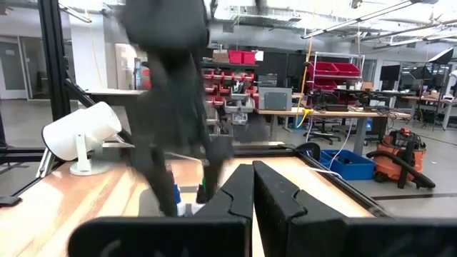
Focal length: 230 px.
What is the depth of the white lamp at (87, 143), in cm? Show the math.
True span ~ 16.8 cm
Edges: (72, 112), (102, 172)
Span in the image = sqrt((102 - 72)**2 + (172 - 112)**2) = 67 px
Distance = focal length * true span / span in the image = 230 * 16.8 / 67 = 57.7 cm
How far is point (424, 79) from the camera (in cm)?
438.5
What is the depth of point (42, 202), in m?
0.46
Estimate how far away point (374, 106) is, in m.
3.16
